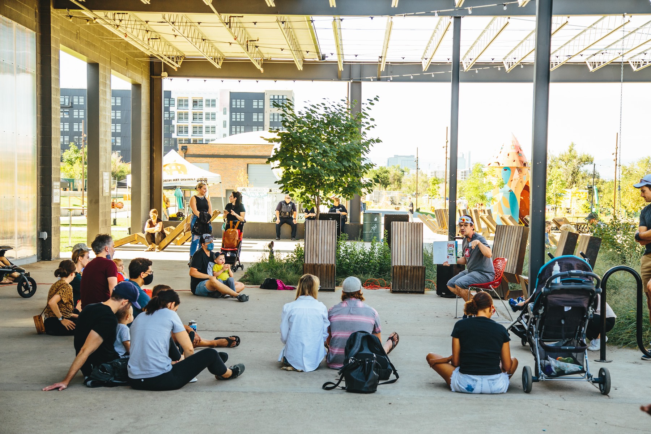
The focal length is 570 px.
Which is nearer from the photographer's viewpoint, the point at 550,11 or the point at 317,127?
the point at 550,11

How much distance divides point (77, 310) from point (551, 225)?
2238 cm

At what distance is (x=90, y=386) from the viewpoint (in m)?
5.07

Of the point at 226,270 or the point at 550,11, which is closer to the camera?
the point at 550,11

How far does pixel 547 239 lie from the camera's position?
1573cm

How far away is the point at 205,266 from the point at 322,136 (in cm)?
403

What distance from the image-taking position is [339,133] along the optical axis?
12.4 metres

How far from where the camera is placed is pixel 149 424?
423 cm

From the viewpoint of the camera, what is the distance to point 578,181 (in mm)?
62375

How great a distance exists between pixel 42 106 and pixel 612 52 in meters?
17.9

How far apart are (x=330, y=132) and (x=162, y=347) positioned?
8.12 metres

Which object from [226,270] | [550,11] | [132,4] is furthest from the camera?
[132,4]

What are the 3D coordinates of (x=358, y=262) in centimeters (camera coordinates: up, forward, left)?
(-102, 1273, -74)

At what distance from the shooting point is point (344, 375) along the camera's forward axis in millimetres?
5129

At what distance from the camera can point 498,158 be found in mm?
26594

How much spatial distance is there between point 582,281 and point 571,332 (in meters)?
0.49

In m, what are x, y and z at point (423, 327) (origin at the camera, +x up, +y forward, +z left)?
(-1.53, 7.91, -1.35)

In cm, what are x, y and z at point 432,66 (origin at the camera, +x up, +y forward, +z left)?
(574, 2180, -407)

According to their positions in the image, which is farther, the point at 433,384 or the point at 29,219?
the point at 29,219

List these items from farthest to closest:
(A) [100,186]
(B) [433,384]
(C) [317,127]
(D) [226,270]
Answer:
(A) [100,186]
(C) [317,127]
(D) [226,270]
(B) [433,384]

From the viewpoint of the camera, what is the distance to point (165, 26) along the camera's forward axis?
17375 mm

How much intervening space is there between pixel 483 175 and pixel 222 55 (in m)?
28.2

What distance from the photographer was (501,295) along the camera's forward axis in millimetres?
10242
